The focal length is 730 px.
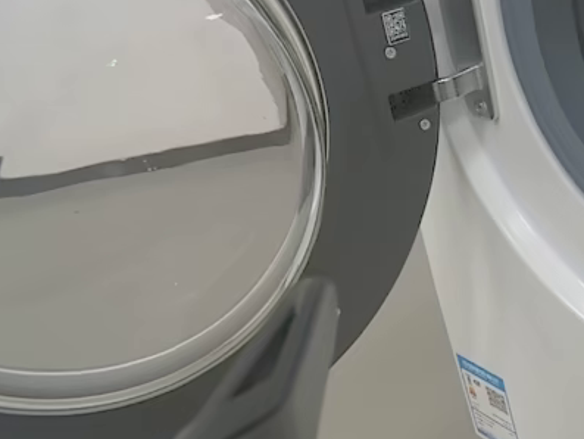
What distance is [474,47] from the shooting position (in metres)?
0.466

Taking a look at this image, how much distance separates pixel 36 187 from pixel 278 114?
132mm

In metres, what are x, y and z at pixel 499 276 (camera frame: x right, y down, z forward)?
(0.160, 0.045, 0.544)

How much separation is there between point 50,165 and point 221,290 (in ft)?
0.399

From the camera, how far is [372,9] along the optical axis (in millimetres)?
436

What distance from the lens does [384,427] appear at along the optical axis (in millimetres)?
794

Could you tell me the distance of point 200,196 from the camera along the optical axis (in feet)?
1.420

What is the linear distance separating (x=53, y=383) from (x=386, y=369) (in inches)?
20.09

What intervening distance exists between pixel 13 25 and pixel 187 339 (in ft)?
0.653

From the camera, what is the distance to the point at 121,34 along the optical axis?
1.282ft

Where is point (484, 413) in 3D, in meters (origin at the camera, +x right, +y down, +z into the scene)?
(0.183, 0.188, 0.679)

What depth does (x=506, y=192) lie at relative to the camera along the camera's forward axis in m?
0.511

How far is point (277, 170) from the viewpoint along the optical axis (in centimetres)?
44.6

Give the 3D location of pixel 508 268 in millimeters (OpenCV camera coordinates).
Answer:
(162, 39, 527)

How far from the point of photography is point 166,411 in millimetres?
491

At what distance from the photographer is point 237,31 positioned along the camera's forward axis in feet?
1.334
